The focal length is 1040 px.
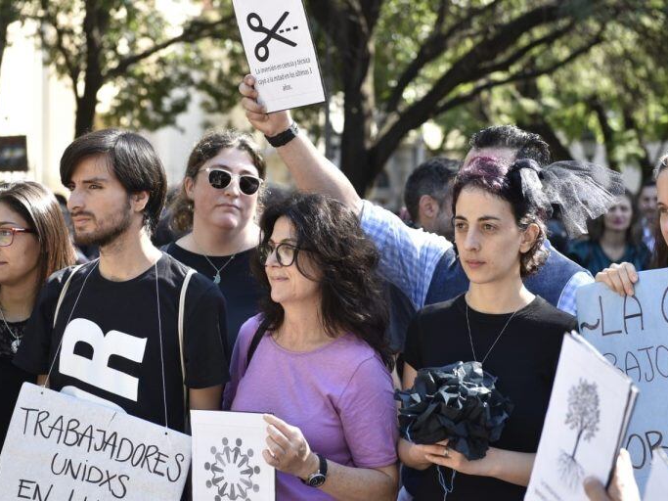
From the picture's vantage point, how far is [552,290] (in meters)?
3.64

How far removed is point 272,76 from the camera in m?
3.76

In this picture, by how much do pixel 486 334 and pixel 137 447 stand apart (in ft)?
3.85

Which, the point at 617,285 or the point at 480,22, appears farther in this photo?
the point at 480,22

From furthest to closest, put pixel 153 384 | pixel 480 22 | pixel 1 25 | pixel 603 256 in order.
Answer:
pixel 480 22 > pixel 1 25 > pixel 603 256 > pixel 153 384

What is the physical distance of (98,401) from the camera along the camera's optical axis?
3.48 meters

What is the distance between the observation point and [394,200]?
34367 mm

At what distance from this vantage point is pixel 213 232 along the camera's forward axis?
458cm

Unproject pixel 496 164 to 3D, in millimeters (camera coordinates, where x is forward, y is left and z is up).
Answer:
(3318, -516, 272)

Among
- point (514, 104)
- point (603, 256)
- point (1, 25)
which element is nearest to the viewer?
point (603, 256)

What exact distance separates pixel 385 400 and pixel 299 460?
37 centimetres

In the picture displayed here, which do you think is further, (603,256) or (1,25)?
(1,25)

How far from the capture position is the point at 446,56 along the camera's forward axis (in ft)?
59.9

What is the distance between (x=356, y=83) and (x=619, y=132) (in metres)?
12.3

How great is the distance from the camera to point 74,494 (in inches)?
136

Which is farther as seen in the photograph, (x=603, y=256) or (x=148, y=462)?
(x=603, y=256)

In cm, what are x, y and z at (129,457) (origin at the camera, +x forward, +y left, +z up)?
(338, 66, -67)

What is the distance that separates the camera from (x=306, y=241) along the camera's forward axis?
3389 mm

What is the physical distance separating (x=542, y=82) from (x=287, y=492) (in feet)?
60.3

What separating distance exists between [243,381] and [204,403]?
16 centimetres

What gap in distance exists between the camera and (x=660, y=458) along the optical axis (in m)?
2.27

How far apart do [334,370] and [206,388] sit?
18.5 inches

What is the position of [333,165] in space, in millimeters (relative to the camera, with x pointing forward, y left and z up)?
(3930, 4, 318)
